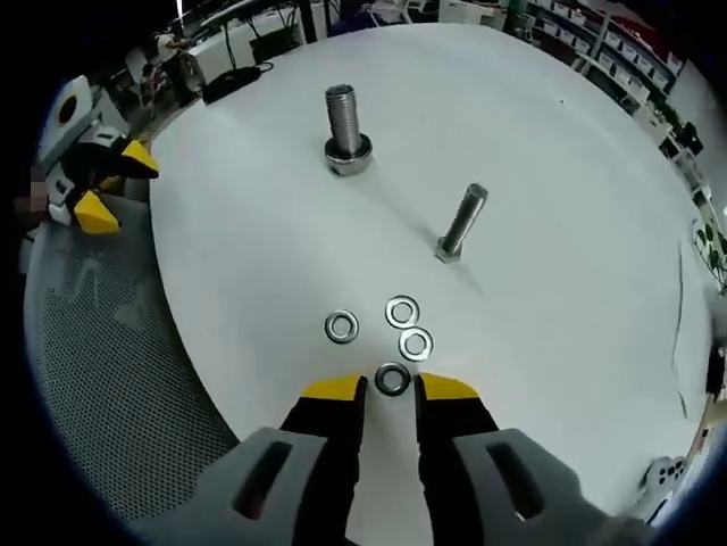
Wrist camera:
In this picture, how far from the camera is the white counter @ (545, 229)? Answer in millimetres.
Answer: 155 millimetres or so.
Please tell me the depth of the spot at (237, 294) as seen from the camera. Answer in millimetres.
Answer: Depth: 143 millimetres.
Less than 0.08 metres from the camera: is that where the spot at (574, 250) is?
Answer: no
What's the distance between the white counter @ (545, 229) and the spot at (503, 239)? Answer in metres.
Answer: It comes to 0.046 metres.
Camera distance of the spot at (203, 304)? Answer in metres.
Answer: Roughly 0.140 metres from the viewpoint.
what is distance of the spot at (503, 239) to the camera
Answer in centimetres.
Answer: It's 15.2 centimetres away.
